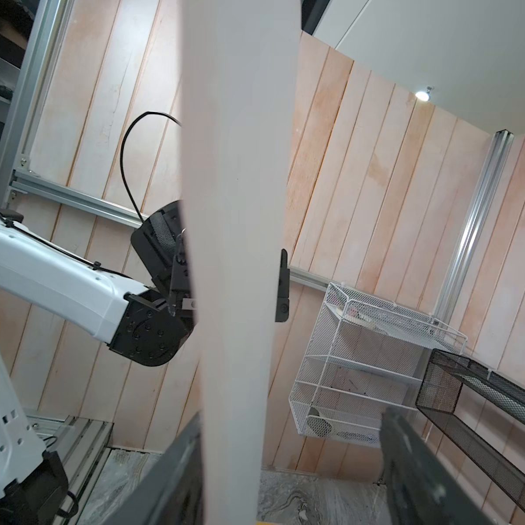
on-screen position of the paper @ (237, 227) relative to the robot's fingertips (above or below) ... Above.
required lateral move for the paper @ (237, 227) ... Left.
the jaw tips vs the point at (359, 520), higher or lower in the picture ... Higher.
